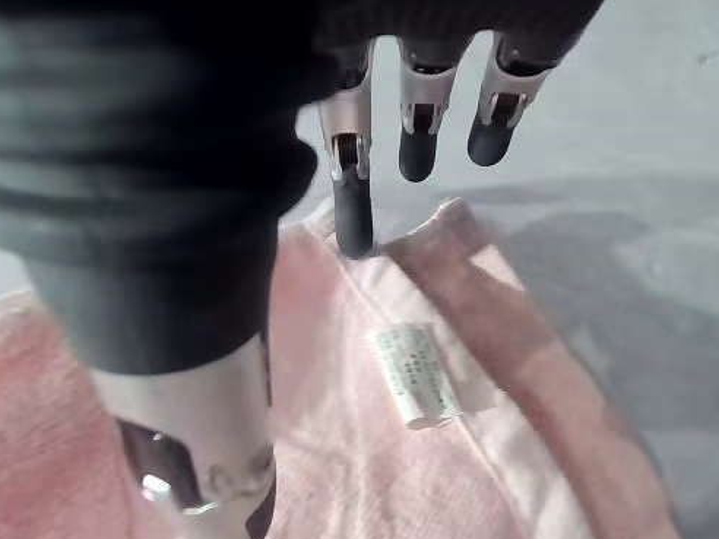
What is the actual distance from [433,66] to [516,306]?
12.4 centimetres

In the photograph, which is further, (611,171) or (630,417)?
(611,171)

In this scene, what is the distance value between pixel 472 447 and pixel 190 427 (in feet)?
0.471

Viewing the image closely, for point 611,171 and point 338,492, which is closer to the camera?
point 338,492

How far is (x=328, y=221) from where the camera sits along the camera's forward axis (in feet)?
0.668

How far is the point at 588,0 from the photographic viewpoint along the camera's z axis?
8.0cm

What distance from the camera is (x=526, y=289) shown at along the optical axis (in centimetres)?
21.7

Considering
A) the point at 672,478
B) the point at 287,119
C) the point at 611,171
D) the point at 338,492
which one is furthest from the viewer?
the point at 611,171

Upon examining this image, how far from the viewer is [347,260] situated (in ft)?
0.650

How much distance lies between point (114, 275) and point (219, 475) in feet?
0.125

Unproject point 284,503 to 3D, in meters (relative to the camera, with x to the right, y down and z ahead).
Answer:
(-0.027, 0.083, 0.153)

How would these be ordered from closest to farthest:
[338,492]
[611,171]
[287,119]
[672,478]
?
[287,119] → [338,492] → [672,478] → [611,171]

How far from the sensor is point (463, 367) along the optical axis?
191 mm

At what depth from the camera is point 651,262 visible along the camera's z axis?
24.6 centimetres

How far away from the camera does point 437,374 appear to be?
18.2cm

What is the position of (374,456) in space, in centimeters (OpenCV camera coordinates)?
(0.6, 7.2, 16.7)

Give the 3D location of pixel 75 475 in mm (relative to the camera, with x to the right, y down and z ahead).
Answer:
(-94, 68, 141)

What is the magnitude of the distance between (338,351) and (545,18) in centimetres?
13.4

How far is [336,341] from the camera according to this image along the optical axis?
0.597ft

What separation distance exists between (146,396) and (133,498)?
11.2 cm

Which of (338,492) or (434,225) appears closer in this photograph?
(338,492)

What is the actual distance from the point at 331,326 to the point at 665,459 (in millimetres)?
164

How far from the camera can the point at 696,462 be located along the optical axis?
20.4cm
